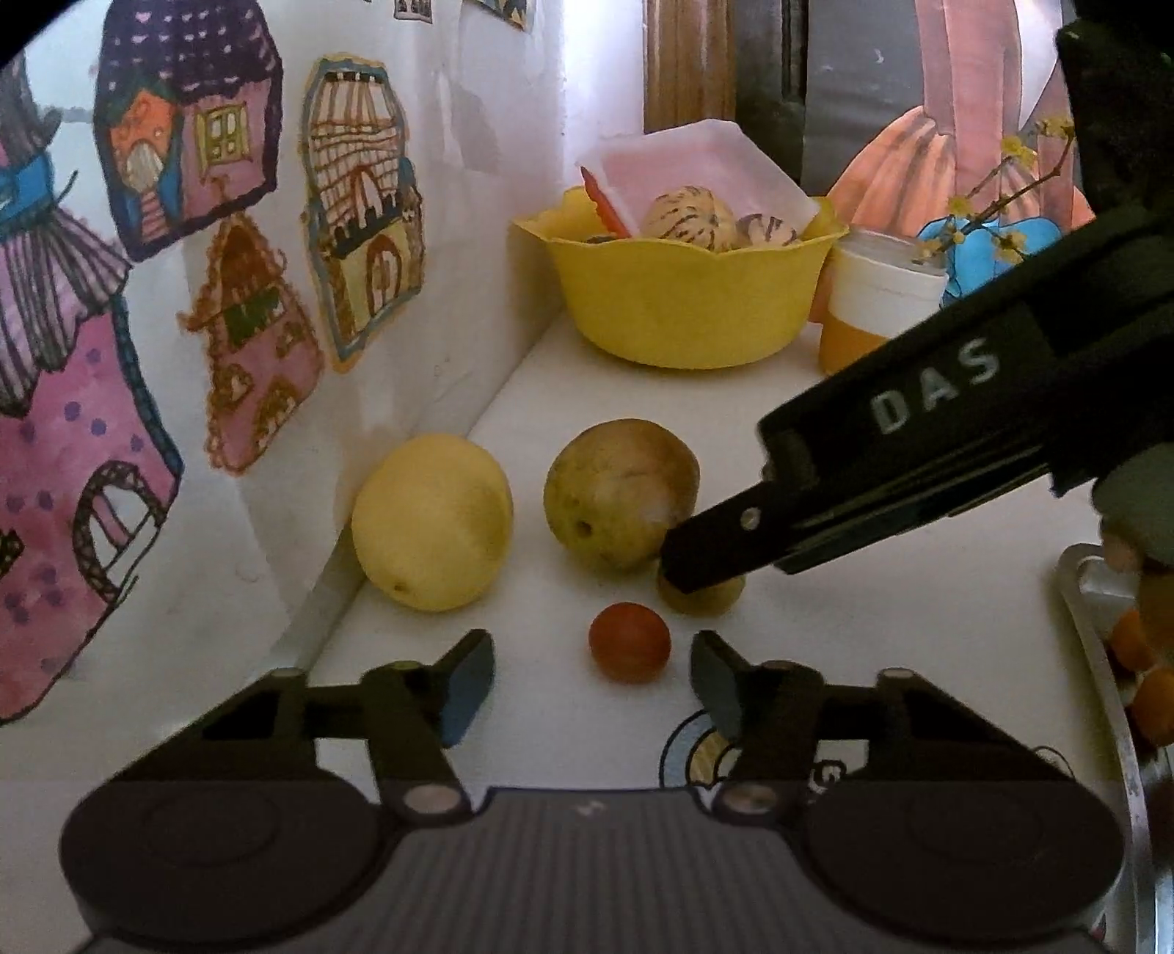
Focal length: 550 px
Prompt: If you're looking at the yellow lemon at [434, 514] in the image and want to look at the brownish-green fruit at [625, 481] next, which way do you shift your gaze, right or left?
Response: right

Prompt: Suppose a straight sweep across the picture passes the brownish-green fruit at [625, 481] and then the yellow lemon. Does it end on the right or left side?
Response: left

